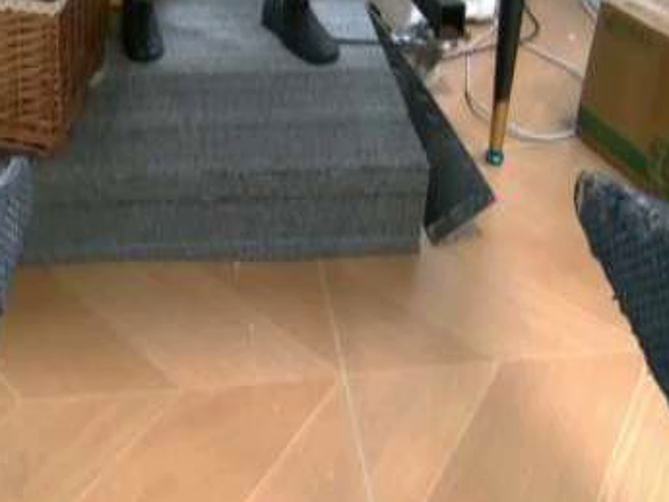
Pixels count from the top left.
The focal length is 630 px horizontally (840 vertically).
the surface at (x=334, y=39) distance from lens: 1125 millimetres
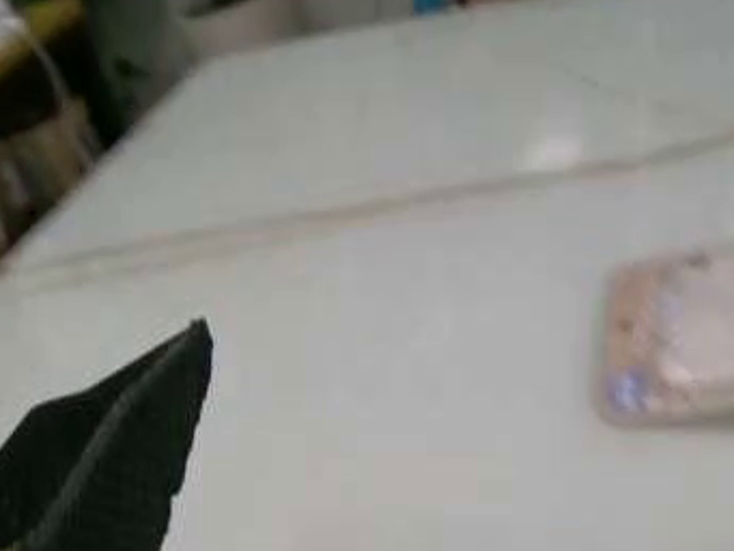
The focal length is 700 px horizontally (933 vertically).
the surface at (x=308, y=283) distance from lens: 517 millimetres
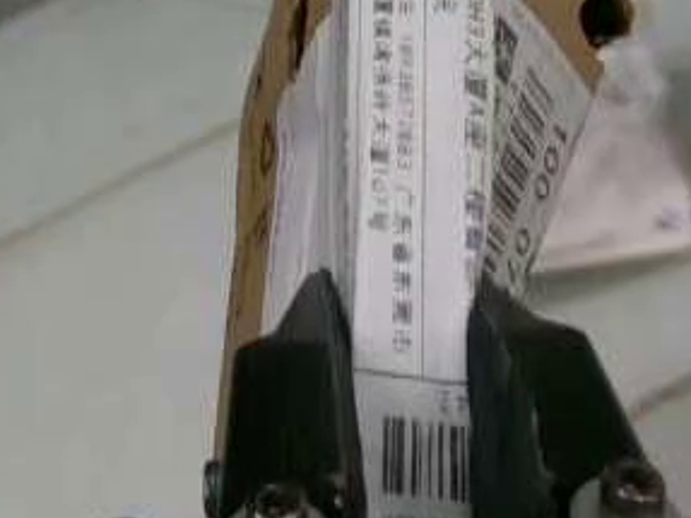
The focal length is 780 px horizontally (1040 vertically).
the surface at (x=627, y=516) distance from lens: 82 millimetres
